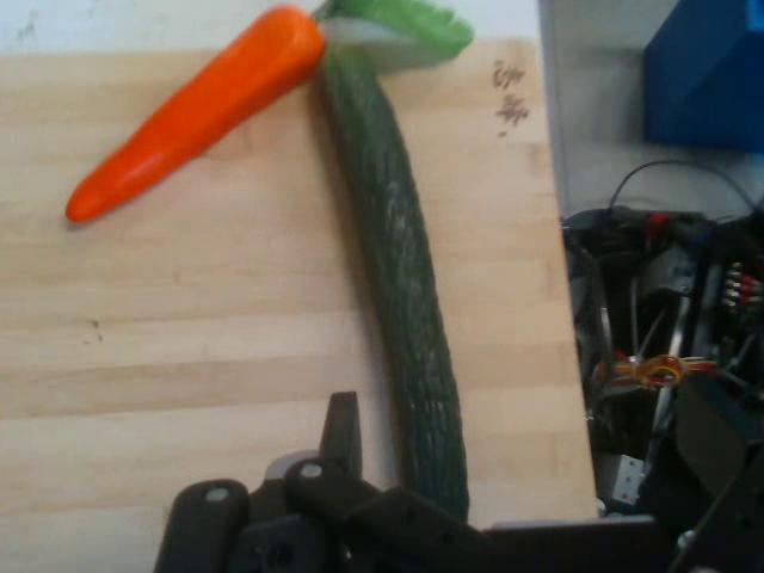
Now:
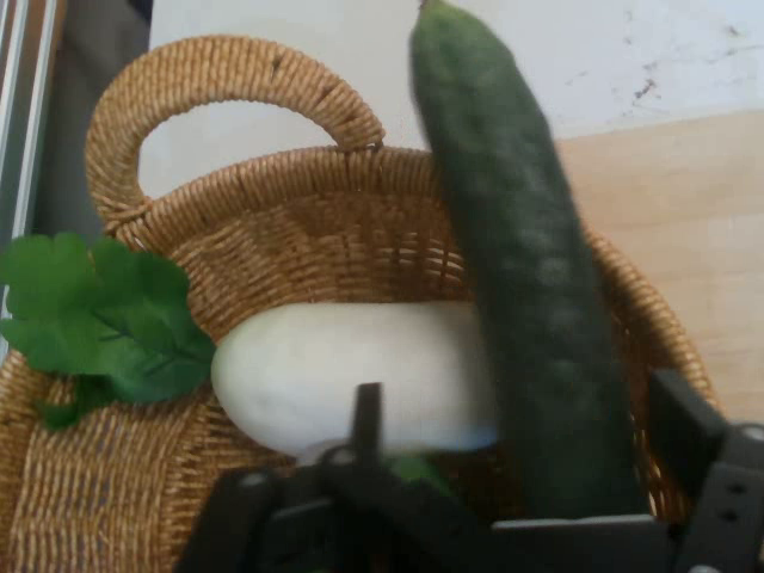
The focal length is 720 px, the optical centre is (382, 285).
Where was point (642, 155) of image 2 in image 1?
out of view
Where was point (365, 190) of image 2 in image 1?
out of view
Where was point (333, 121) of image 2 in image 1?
out of view
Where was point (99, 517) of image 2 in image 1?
out of view
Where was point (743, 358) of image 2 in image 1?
[28, 221]
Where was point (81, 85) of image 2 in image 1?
out of view
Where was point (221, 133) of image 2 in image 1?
out of view
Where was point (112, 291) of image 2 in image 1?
out of view
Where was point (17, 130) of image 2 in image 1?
out of view
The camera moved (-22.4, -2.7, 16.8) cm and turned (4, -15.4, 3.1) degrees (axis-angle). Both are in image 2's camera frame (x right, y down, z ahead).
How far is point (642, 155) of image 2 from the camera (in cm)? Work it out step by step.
Match in image 1: out of view, so can't triangulate
Depth by eye ≈ 31.6 cm
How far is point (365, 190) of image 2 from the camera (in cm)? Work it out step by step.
Match in image 1: out of view, so can't triangulate
Depth by eye ≈ 27.6 cm
